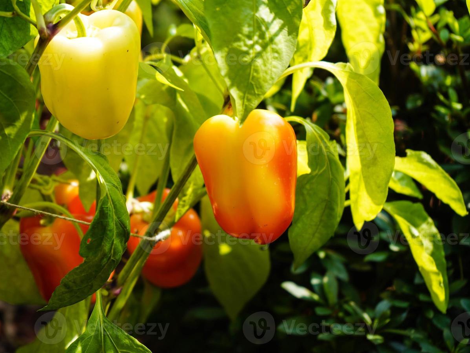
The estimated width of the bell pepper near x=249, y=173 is 7 cm.
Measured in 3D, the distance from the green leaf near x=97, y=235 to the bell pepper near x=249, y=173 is 13 cm.
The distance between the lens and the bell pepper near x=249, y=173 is 64 cm.
